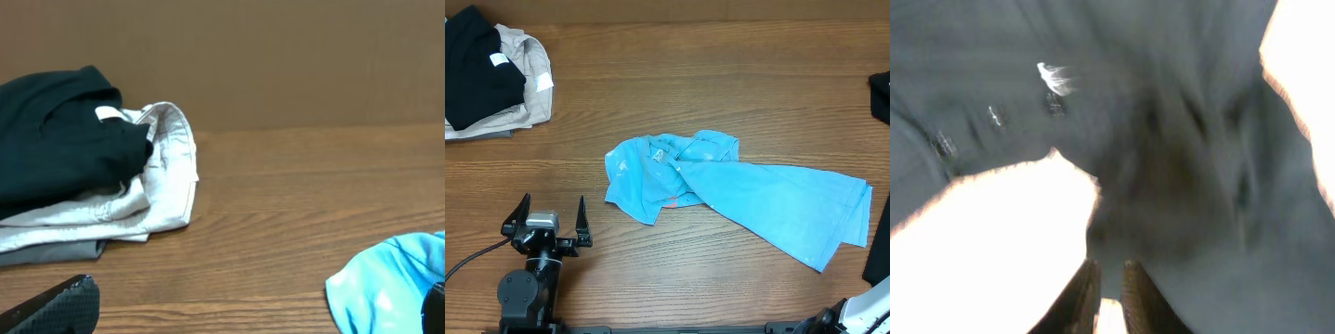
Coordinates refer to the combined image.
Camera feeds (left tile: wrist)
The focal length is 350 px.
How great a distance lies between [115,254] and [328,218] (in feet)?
0.756

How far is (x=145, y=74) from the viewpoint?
57.2 cm

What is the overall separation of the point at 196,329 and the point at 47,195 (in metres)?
0.190

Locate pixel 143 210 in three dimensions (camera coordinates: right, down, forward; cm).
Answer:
(-8.2, 4.6, 37.8)

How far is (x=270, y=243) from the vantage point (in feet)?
1.158

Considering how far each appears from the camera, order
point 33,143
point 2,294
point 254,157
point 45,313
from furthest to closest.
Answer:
point 254,157 → point 33,143 → point 2,294 → point 45,313

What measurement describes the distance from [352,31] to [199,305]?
0.456 meters

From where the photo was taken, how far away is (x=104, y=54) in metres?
0.558

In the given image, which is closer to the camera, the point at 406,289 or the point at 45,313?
the point at 45,313

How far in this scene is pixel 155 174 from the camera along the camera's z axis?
1.510ft

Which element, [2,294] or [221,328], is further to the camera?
[2,294]

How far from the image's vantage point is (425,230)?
34.5cm

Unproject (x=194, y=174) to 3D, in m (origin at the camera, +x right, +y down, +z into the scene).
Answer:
(-0.035, 0.010, 0.459)

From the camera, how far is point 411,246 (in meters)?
0.281

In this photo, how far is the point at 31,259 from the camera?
356 mm

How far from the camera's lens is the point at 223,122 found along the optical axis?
60.9 cm

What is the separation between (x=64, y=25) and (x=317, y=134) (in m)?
0.421

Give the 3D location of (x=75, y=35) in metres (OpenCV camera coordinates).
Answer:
(-0.216, -0.196, 0.544)

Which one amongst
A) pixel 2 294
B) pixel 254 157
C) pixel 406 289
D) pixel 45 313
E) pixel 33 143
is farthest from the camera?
pixel 254 157

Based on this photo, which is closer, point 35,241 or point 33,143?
point 35,241

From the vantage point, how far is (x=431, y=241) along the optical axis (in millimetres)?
268

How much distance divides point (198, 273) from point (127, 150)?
14.3 centimetres

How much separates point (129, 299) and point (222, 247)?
0.325 ft
